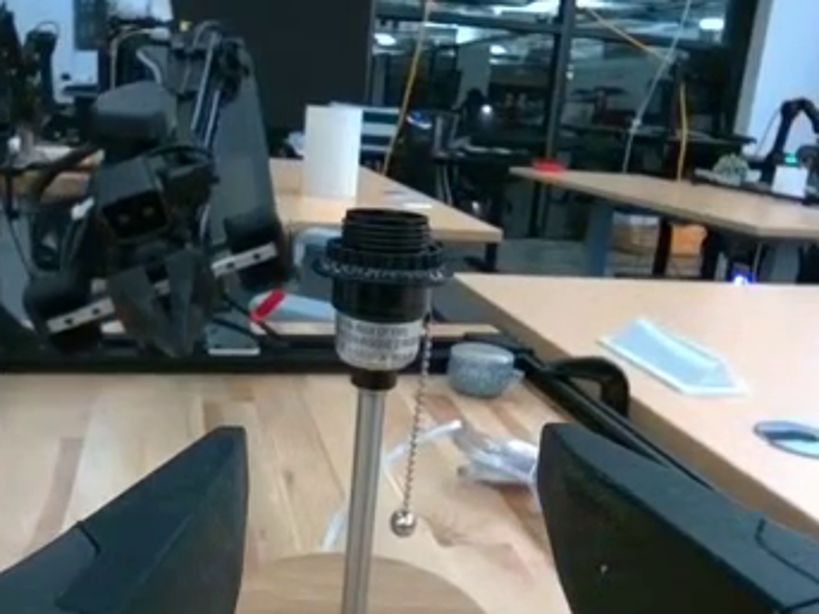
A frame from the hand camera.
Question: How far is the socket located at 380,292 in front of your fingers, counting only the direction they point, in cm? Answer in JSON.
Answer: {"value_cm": 17.3}

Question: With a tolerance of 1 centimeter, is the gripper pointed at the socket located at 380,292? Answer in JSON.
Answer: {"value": false}

